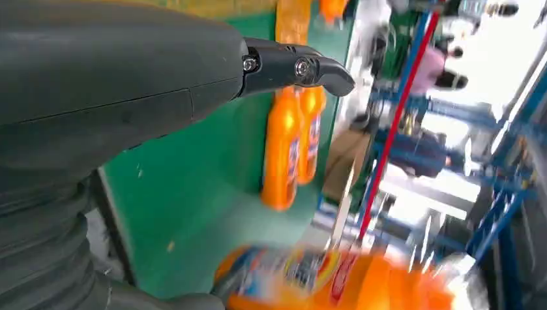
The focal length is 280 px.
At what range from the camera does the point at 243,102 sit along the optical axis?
1.540ft

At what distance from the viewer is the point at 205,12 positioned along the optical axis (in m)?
0.34

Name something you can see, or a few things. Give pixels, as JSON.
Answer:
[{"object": "bottle", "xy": [336, 282]}]

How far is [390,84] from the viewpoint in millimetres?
2069

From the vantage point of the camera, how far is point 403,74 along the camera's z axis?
200.6 cm
